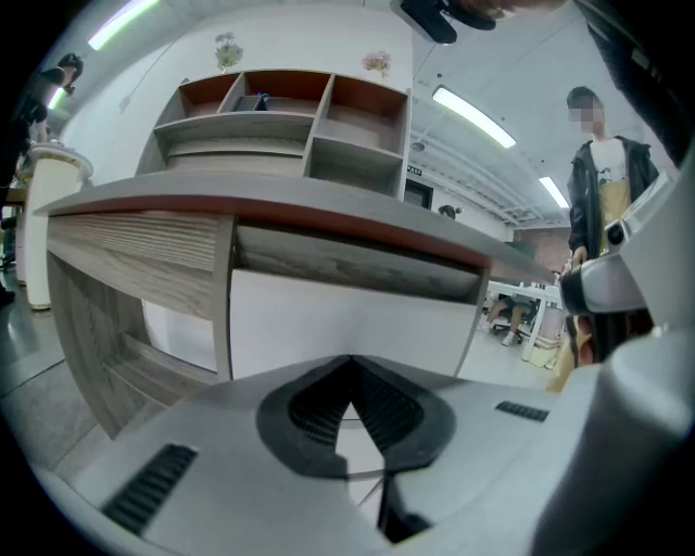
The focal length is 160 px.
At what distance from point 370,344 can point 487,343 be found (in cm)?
226.1

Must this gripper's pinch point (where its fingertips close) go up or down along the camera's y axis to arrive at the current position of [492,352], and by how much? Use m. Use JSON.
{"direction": "down", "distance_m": 0.736}

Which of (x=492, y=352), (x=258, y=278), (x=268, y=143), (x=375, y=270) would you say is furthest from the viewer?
(x=492, y=352)

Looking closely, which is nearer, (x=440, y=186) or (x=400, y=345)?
(x=400, y=345)

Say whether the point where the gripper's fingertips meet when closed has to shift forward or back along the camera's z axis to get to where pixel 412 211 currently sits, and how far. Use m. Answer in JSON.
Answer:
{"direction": "back", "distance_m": 0.047}

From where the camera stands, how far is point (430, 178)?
9.029 feet

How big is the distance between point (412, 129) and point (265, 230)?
276.9 centimetres

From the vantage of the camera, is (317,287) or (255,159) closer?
(317,287)

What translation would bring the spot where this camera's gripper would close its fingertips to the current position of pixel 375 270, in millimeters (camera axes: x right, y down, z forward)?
(11, -58, 7)

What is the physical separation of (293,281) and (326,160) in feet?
1.581

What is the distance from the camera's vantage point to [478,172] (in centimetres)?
210.3

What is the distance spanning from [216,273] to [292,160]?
0.501 metres

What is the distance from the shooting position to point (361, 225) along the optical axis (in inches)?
2.85

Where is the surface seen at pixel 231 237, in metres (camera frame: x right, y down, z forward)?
(-0.073, -0.025, 0.087)

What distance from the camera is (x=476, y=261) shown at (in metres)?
0.098

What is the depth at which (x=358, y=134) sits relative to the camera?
0.445 m

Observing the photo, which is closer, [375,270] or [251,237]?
[251,237]

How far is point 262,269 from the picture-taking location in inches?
4.33

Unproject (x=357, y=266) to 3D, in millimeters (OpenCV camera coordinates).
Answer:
(6, -8, 114)

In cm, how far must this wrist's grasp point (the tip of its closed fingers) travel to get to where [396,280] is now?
6.0

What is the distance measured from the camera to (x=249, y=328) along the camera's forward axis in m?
0.093

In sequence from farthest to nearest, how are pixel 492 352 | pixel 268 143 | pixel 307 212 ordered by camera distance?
pixel 492 352
pixel 268 143
pixel 307 212

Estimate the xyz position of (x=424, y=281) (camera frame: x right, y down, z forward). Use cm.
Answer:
(6.0, 0.3, 12.5)

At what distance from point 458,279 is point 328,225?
117mm

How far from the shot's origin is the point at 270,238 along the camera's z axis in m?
0.097

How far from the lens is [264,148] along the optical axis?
1.305 ft

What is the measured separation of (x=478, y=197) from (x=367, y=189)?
3950mm
